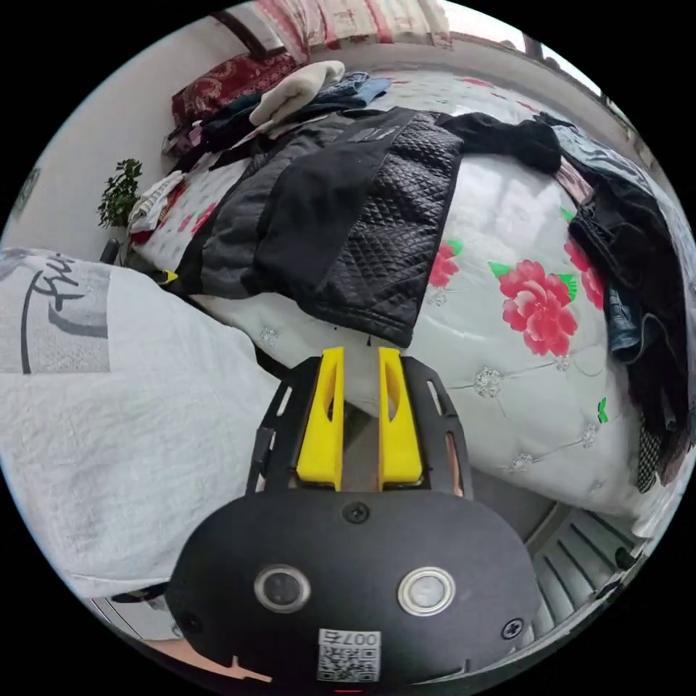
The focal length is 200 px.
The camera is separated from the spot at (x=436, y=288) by 9.1 in.
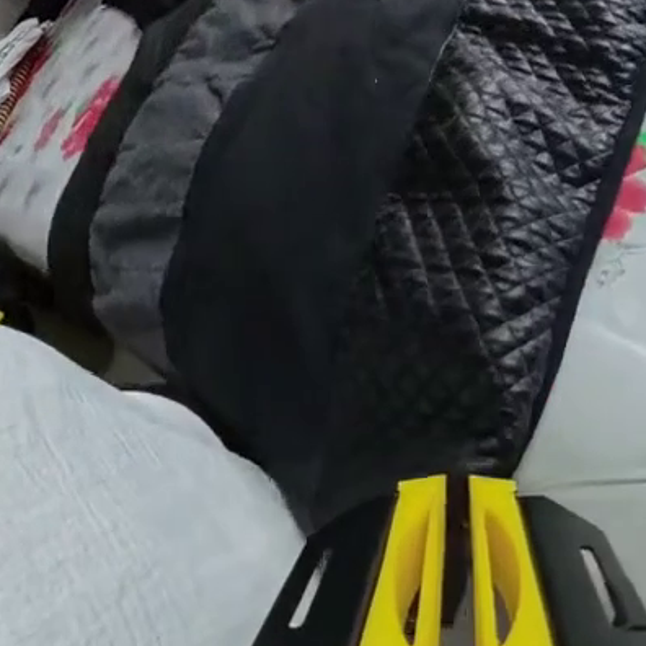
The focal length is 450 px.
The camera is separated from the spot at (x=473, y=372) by 8.1 in.
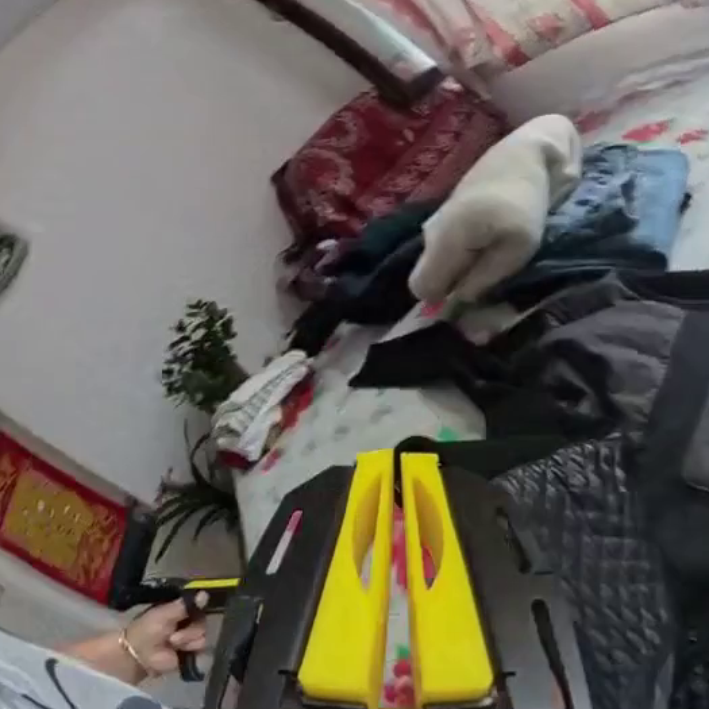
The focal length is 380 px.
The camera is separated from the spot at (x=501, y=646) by 1.9 in.
